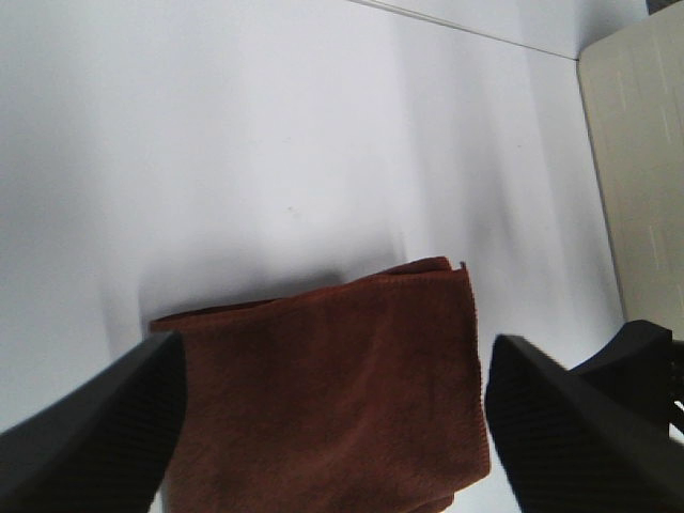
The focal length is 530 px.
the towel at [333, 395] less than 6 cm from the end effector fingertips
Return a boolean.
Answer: false
